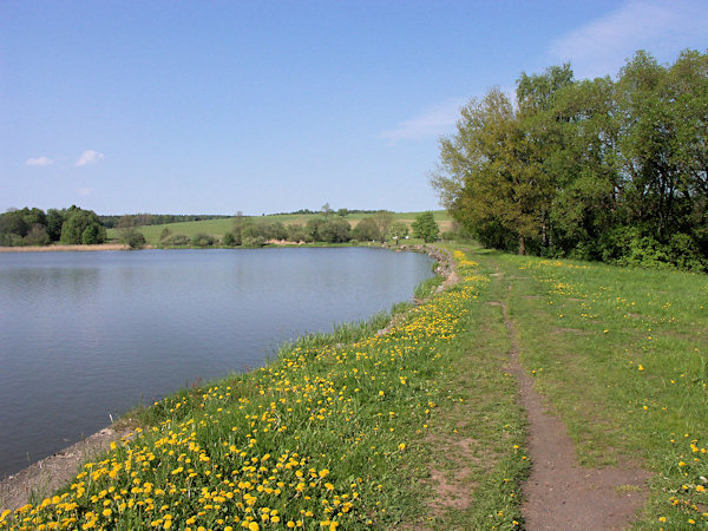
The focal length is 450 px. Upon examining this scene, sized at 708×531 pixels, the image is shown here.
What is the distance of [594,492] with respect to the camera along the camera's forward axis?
449 cm

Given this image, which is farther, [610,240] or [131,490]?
[610,240]

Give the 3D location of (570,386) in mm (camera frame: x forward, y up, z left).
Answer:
(7402, -2006, -3592)

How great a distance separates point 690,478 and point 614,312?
8928 millimetres

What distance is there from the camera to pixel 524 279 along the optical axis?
2173cm

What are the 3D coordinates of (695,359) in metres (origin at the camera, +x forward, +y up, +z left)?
(7.83, -1.65, -5.99)

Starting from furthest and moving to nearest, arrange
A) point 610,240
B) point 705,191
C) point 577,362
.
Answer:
point 610,240, point 705,191, point 577,362

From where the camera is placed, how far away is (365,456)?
5.19 meters

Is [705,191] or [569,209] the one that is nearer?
[705,191]

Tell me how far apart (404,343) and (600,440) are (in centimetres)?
457

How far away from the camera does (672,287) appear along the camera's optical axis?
16.4 meters

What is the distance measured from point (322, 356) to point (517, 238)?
3637 centimetres

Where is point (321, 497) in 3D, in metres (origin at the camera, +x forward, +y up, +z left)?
(4.35, -2.26, 0.32)

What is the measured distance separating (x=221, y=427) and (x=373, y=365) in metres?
3.32

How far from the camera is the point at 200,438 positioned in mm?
5434

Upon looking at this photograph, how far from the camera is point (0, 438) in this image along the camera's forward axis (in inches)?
345

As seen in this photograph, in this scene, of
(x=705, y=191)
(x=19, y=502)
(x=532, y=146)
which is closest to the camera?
(x=19, y=502)

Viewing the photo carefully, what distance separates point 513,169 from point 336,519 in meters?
35.2

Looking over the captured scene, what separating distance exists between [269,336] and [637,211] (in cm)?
2344

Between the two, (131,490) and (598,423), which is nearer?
(131,490)

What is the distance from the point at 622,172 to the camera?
2517 cm

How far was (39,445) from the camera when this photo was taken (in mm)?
8398

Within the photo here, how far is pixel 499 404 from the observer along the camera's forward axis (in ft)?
22.2
